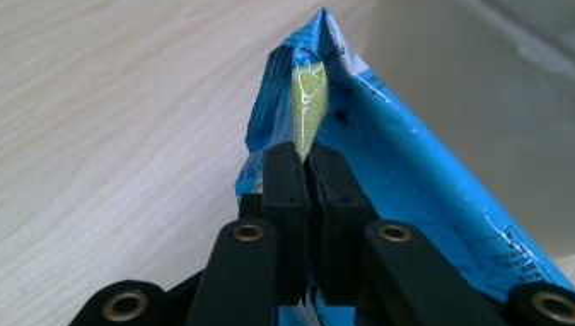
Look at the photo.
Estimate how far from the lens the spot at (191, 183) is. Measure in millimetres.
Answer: Roughly 224 millimetres from the viewpoint.
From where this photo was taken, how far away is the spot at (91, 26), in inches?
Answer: 10.9 inches or so.
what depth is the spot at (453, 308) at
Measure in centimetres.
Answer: Maybe 5.6 centimetres.
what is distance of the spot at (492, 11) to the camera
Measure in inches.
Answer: It's roughly 4.6 inches from the lens.
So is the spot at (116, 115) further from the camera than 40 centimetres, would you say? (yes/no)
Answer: No
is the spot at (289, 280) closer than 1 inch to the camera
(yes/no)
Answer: No
